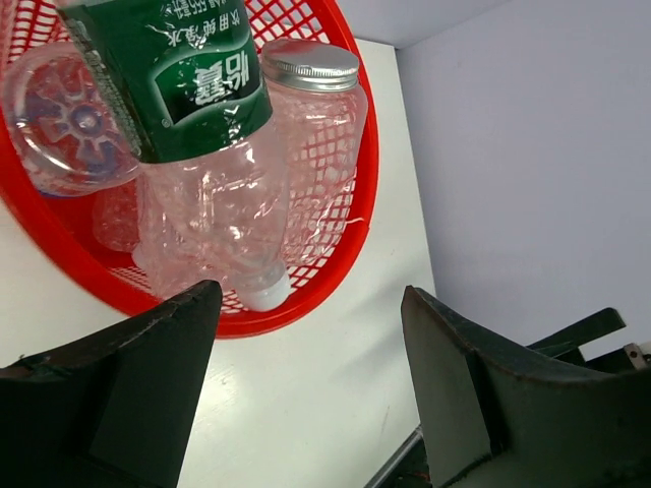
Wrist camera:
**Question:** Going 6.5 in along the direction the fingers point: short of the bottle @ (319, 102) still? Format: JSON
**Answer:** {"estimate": false}

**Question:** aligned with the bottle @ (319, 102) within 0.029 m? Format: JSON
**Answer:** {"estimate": true}

